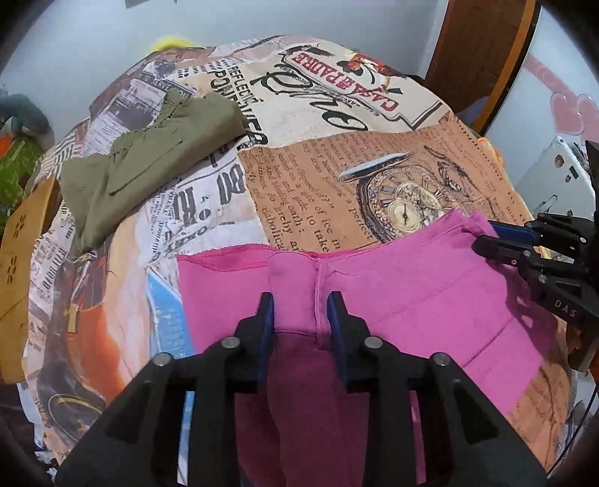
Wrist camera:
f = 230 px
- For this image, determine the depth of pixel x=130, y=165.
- 232 mm.
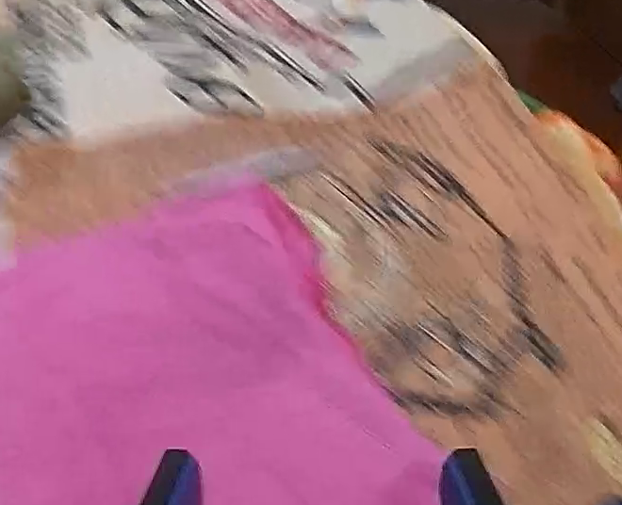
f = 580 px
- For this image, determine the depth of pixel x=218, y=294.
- 265 mm.
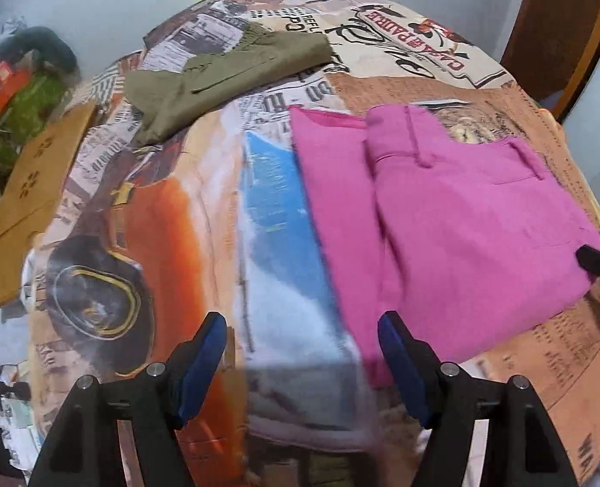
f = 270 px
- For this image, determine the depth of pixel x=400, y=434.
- 87 mm.
